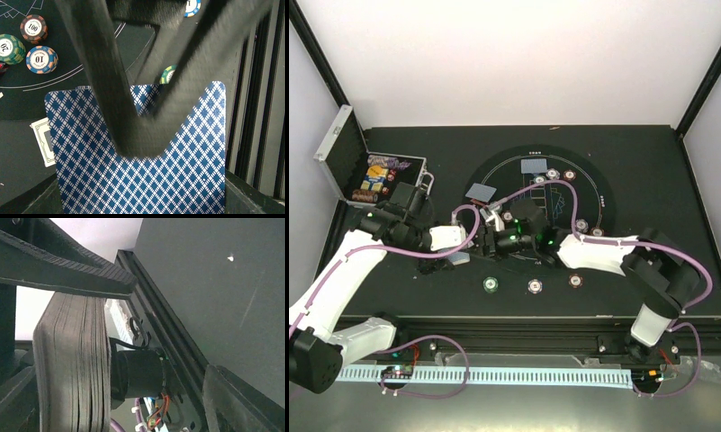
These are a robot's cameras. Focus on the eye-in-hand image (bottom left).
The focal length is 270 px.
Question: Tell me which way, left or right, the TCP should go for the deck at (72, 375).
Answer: left

